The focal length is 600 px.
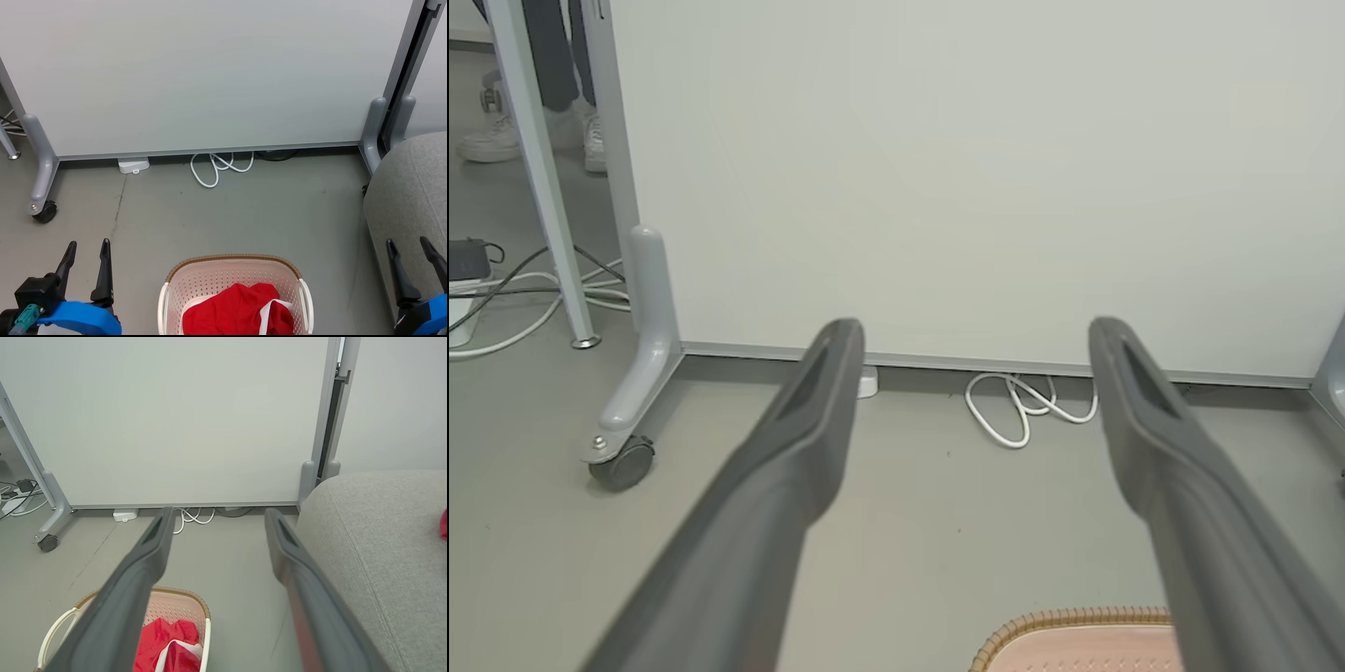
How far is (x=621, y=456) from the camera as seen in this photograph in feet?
2.42

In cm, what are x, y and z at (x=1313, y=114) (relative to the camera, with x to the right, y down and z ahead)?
(48.4, -25.8, 61.1)

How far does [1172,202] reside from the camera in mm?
688

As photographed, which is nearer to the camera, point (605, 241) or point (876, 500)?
point (876, 500)

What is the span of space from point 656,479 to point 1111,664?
548mm

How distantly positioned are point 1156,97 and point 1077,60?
10.3cm

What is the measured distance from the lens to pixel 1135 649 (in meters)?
0.46

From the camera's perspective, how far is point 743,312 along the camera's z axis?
834 mm

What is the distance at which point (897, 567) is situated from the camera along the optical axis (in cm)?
66.5

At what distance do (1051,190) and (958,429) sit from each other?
1.155ft

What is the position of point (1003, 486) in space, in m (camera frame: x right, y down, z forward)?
(0.136, 0.189, 0.757)

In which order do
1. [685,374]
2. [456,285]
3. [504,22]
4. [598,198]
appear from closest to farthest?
1. [504,22]
2. [685,374]
3. [456,285]
4. [598,198]

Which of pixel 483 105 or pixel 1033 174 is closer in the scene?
pixel 1033 174

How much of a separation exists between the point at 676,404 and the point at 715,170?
33.6cm

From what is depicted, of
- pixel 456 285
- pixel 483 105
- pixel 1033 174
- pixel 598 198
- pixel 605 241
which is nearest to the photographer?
pixel 1033 174

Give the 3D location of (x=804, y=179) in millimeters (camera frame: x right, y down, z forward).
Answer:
(-107, -185, 720)

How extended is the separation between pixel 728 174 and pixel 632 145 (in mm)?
108

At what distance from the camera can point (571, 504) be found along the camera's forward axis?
737 mm

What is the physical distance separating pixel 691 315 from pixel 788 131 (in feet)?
0.96

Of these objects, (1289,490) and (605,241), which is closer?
(1289,490)

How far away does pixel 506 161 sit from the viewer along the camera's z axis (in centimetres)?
164.5

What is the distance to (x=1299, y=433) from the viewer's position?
0.83m

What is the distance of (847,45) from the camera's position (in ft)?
2.07
